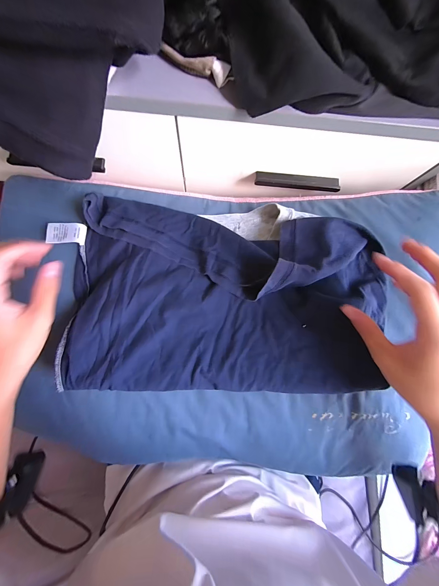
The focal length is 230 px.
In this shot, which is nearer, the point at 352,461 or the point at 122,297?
the point at 122,297

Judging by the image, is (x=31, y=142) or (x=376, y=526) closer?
(x=31, y=142)

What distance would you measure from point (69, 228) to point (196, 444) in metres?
0.351

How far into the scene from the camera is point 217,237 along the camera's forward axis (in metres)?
0.335

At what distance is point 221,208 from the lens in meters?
0.387

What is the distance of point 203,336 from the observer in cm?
31.2

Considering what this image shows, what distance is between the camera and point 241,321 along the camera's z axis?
1.050 ft

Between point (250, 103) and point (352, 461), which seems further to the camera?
point (352, 461)

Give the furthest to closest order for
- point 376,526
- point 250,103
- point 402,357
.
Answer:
point 376,526 → point 250,103 → point 402,357

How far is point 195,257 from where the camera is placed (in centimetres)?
32.8

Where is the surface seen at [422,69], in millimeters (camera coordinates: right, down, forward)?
(227, -249, 253)

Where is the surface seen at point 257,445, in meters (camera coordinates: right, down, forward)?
(0.055, 0.219, 0.326)

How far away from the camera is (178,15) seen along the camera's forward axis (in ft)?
0.750

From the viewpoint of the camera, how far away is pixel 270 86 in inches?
9.40

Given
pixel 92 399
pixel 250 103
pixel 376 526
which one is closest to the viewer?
pixel 250 103

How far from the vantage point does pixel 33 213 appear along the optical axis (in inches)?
14.32

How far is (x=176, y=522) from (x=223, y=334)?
0.225 meters

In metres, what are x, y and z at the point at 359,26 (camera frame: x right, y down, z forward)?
(0.140, -0.266, 0.227)

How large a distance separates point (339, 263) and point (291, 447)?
26.4 centimetres

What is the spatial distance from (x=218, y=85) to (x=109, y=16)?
124 millimetres

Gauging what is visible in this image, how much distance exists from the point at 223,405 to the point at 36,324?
0.245 meters

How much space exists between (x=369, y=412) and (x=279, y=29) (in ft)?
1.460

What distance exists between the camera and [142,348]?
0.936 feet
